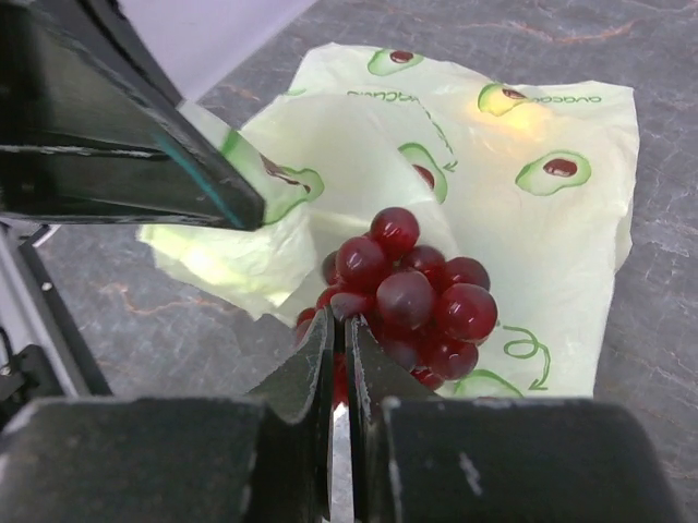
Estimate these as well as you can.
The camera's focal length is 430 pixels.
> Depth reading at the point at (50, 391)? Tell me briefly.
Around 42.5 cm.
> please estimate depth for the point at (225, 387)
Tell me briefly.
Roughly 39.3 cm from the viewpoint.
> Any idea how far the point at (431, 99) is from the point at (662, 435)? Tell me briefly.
Around 31.6 cm.
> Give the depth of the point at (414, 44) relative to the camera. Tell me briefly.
About 50.1 cm from the camera.
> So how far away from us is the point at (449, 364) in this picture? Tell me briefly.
Close to 15.3 cm.
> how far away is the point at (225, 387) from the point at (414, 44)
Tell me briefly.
approx 43.5 cm
